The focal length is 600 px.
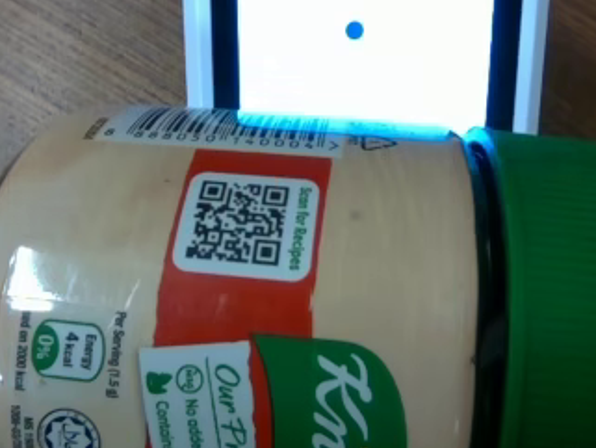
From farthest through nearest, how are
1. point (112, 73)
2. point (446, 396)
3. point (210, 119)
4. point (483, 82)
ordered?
point (112, 73), point (483, 82), point (210, 119), point (446, 396)

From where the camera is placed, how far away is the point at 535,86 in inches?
5.86

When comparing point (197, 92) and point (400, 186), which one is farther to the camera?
point (197, 92)

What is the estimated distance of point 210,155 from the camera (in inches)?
2.97

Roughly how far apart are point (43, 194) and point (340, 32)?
9.4 centimetres

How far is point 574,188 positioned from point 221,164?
0.043 m

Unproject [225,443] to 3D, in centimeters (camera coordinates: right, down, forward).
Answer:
(-0.8, 2.3, 6.4)

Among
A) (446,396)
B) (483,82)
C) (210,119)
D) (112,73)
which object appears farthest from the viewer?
(112,73)

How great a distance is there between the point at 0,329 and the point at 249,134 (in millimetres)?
38

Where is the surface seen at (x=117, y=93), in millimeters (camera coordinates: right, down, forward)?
(-67, -49, 224)

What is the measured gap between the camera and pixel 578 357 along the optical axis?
6.3 cm

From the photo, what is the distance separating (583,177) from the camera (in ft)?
0.245

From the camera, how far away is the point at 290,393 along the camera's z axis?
0.205 ft

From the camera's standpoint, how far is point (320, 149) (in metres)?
0.077

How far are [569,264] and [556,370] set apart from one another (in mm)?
12

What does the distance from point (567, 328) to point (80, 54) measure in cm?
21.0

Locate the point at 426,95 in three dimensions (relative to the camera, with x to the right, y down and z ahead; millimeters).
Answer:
(32, -32, 148)

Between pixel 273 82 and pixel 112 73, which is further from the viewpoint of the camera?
pixel 112 73

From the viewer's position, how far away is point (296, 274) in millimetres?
65

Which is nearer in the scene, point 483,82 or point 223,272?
point 223,272

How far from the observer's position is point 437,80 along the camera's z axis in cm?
14.7

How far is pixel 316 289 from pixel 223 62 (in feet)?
0.316

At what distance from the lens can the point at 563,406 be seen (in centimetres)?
6.2
